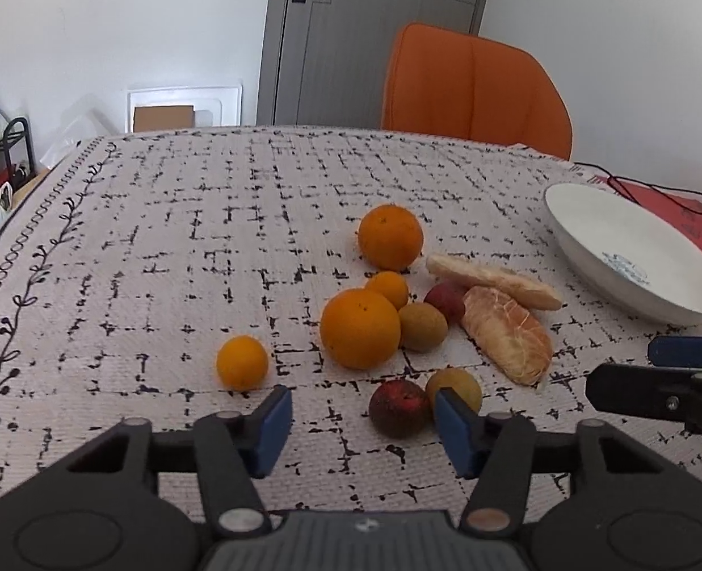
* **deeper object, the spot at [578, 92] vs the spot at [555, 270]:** the spot at [578, 92]
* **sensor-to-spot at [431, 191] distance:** 37.9 centimeters
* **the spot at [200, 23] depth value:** 129.5 centimeters
